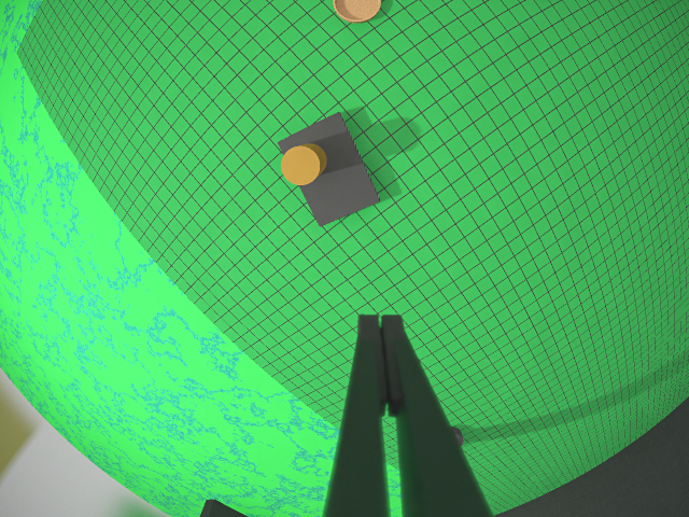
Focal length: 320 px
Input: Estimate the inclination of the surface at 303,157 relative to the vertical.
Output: Approximately 90 deg.
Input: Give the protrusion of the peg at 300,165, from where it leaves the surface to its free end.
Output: Approximately 4.8 centimetres.
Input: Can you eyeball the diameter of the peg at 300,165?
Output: Approximately 3.8 centimetres.
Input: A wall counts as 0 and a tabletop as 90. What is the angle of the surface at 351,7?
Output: Approximately 90 deg.
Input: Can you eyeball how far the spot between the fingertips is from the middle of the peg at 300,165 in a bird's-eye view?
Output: Approximately 7.5 centimetres.
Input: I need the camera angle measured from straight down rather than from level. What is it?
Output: Approximately 24 deg.
